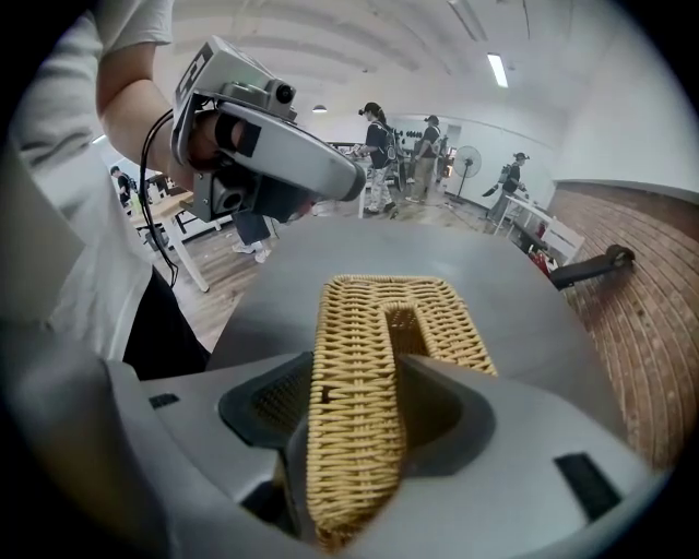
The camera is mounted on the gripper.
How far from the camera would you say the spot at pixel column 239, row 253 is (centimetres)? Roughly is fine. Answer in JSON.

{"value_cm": 165}

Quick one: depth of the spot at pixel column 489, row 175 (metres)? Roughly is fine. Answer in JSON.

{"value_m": 3.18}

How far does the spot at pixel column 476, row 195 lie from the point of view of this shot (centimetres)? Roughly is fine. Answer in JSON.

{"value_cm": 370}

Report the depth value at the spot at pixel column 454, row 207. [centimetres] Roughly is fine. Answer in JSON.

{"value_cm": 342}

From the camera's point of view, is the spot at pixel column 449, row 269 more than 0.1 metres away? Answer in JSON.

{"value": true}

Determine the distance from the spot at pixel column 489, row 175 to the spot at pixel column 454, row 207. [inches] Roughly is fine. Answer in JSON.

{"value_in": 61}

